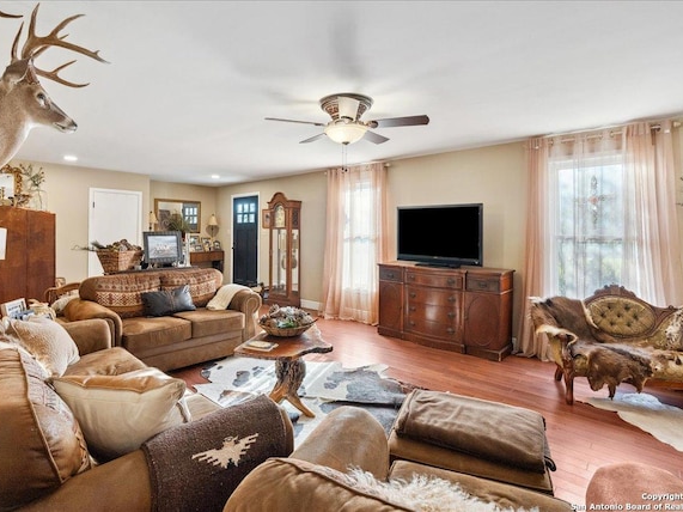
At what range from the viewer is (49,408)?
0.91 m

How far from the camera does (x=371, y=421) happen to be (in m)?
1.39

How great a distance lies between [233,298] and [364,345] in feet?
5.34

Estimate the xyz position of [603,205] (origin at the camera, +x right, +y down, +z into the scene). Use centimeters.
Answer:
(258, -50, 379)

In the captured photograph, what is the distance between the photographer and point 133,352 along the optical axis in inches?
123

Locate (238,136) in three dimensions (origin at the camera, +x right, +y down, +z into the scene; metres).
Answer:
(-1.15, -1.32, 4.08)

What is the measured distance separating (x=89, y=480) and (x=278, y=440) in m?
0.49

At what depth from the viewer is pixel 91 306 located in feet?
10.5

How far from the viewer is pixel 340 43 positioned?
211cm

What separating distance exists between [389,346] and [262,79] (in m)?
3.16

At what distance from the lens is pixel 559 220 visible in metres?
4.04

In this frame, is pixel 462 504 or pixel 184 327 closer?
pixel 462 504

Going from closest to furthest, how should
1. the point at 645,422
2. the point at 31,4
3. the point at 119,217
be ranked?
1. the point at 31,4
2. the point at 645,422
3. the point at 119,217

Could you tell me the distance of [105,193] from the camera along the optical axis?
6086 millimetres

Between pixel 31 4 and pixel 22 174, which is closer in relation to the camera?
pixel 31 4

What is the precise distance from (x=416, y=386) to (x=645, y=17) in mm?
2814

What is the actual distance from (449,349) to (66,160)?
19.5ft

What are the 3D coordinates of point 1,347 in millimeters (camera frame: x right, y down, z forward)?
(-1336, 360, 1408)

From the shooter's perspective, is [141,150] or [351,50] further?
[141,150]

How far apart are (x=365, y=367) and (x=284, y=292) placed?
3233mm

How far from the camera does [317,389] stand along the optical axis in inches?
124

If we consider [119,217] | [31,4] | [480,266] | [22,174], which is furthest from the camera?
[119,217]

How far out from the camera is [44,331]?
2198 mm
